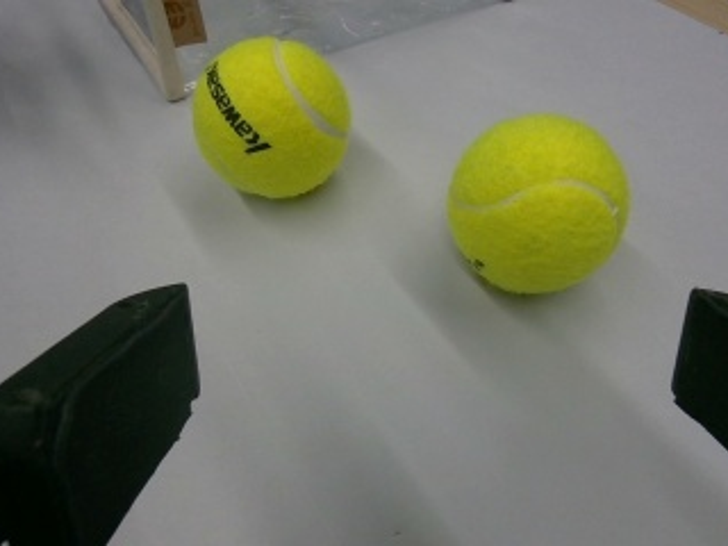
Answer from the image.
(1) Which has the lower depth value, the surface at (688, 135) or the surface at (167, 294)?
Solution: the surface at (167, 294)
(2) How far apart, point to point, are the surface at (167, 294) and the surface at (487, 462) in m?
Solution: roughly 0.130 metres
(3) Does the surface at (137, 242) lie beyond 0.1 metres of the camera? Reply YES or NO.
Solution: YES
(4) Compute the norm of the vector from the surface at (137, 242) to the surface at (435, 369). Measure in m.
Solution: roughly 0.143 metres
